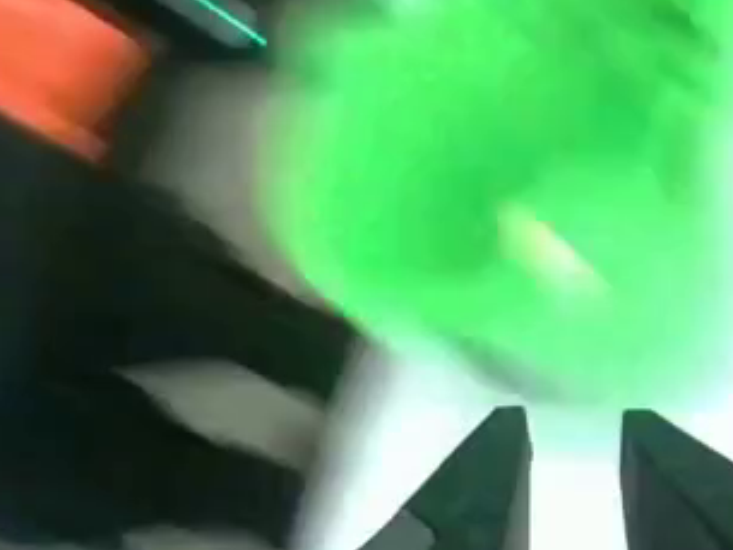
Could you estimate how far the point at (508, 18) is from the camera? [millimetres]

303

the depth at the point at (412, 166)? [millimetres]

324

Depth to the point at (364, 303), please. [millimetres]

258

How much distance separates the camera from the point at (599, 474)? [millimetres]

312

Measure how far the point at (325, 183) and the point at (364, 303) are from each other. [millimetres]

54

